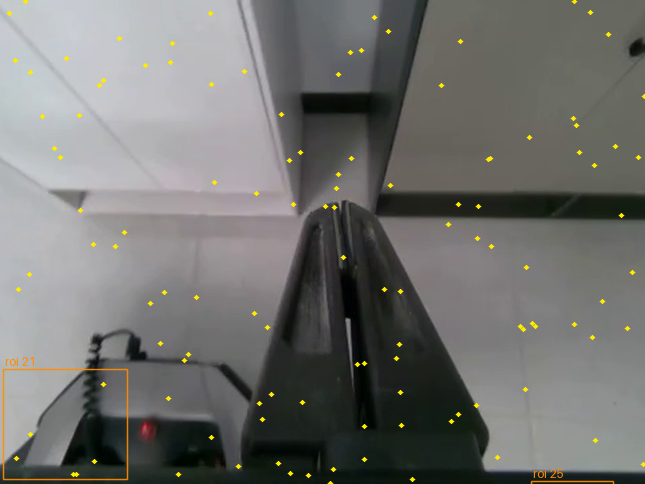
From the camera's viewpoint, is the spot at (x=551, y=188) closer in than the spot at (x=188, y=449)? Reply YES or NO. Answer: NO.
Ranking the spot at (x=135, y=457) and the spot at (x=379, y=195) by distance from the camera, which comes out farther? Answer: The spot at (x=379, y=195).
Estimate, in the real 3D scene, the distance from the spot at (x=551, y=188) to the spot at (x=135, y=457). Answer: ~122.7 cm.
